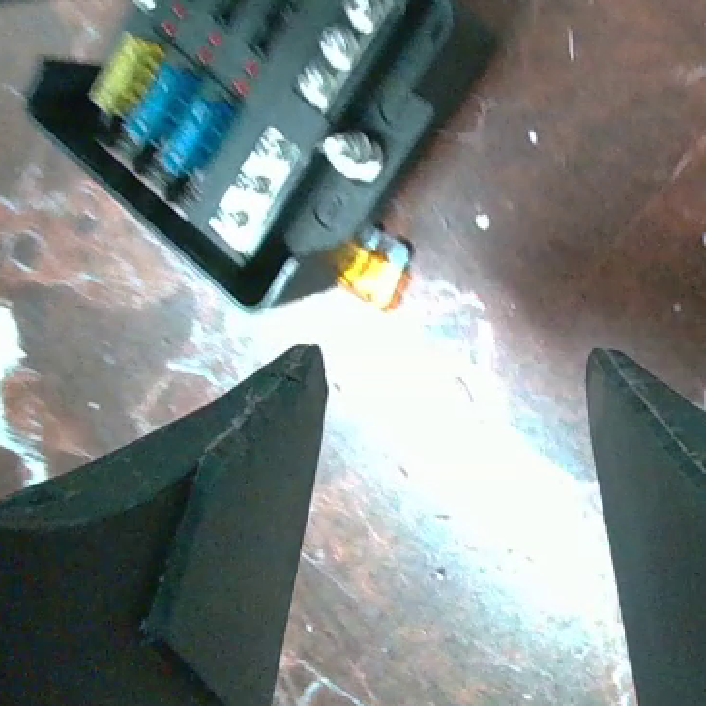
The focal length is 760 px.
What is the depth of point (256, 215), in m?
0.183
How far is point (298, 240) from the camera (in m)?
0.187
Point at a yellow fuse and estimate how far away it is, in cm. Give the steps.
Position in the image: (130, 70)
Opposite edges: (102, 111), (148, 42)
Size in the image = sqrt((148 - 102)^2 + (111 - 42)^2) = 83 px
Actual size: about 2.1 cm
Distance = focal length * actual size / size in the image = 760 * 2.1 / 83 = 19.2 cm
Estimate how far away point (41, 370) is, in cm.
24.1
